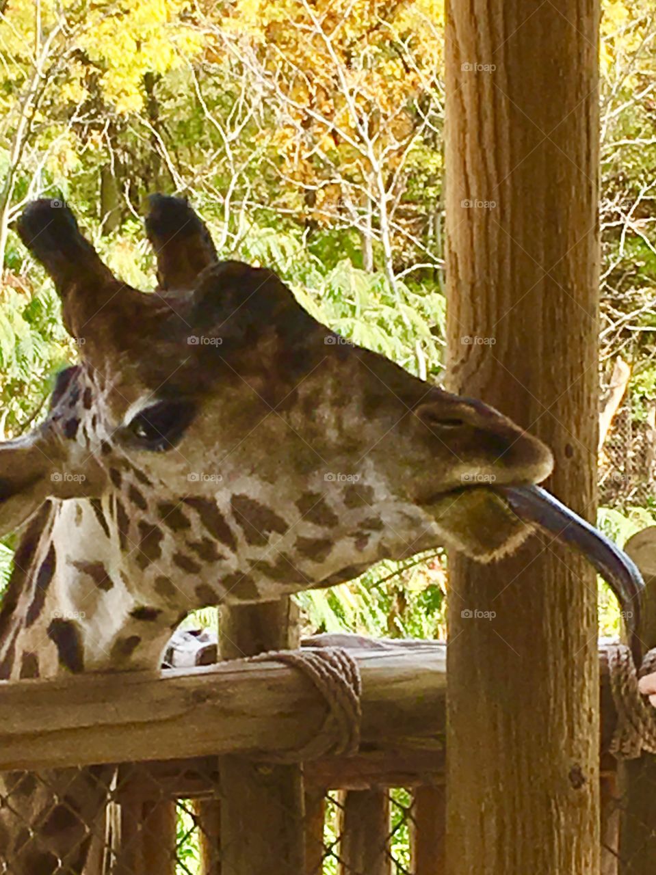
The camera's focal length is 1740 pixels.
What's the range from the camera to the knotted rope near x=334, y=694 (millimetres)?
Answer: The camera is 2101 millimetres from the knotted rope near x=334, y=694.
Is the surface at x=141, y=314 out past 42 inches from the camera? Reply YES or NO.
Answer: YES
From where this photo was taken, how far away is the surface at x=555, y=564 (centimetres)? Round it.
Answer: Around 209 centimetres.
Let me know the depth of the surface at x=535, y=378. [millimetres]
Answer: That's 2089 millimetres.
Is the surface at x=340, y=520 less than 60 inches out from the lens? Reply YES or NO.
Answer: NO
